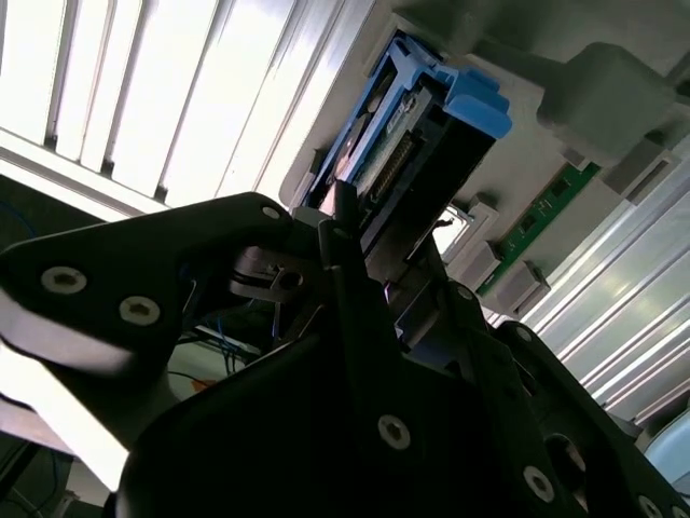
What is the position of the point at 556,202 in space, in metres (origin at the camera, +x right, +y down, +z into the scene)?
(0.136, -0.034, 0.270)

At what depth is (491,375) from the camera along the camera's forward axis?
8.8cm

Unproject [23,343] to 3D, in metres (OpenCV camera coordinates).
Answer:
(-0.050, 0.013, 0.065)

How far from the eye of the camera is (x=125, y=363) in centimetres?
6.4

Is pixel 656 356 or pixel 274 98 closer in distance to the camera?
pixel 274 98

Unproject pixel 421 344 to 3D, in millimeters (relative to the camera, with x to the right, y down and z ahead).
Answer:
(21, 24, 116)

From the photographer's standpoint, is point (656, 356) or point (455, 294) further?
point (656, 356)

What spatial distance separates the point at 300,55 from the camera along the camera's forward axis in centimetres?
25.6

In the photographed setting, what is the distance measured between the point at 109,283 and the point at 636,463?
110mm

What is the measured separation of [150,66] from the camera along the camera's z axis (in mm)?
263

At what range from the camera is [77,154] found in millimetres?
297

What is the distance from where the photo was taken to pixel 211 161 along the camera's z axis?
0.295 meters

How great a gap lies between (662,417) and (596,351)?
0.115m

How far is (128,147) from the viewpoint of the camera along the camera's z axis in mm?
293

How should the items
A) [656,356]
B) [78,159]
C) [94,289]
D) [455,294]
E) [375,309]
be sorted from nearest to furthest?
[94,289], [375,309], [455,294], [78,159], [656,356]

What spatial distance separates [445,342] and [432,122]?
0.061 meters

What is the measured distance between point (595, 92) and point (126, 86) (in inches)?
10.46

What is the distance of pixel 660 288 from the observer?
32.9 cm

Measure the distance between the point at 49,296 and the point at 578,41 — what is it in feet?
0.923

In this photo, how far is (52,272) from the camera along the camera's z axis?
0.225 ft

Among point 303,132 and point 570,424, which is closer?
point 570,424

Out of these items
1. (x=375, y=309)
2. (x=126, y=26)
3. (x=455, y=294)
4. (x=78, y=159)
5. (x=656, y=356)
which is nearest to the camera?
(x=375, y=309)

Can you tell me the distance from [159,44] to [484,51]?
0.630ft
